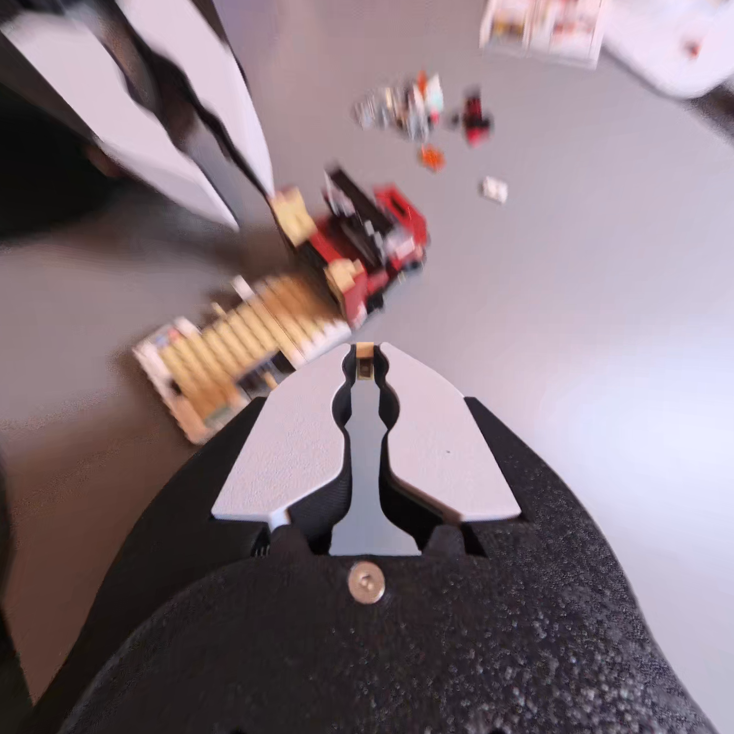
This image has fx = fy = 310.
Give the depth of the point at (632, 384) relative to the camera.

Depth: 19.0 cm.

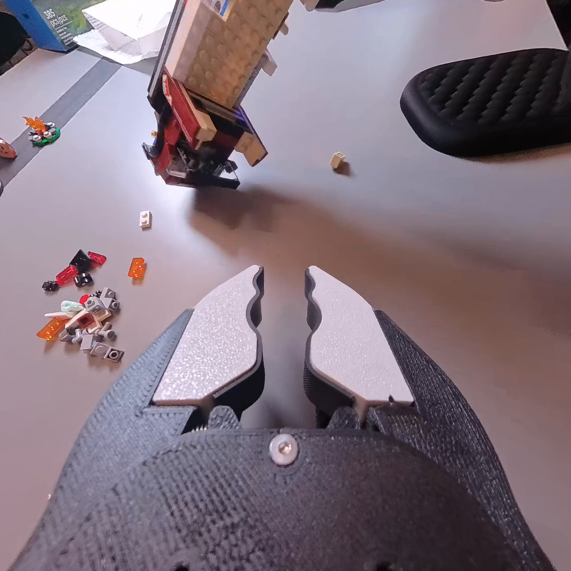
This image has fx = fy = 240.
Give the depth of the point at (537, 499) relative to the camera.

Depth: 11.6 cm.

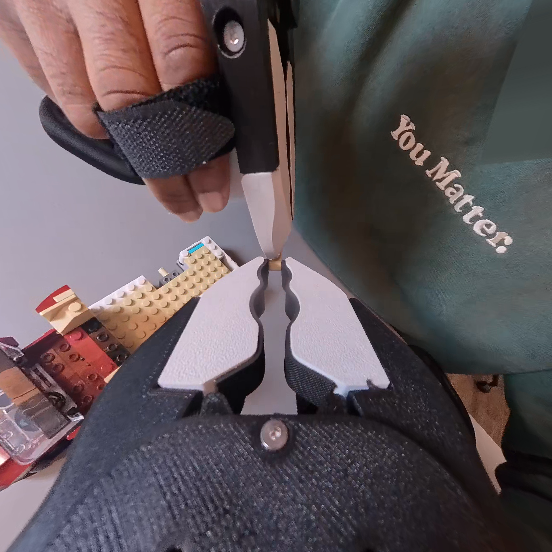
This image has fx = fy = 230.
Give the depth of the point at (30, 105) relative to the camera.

Depth: 21.8 cm.

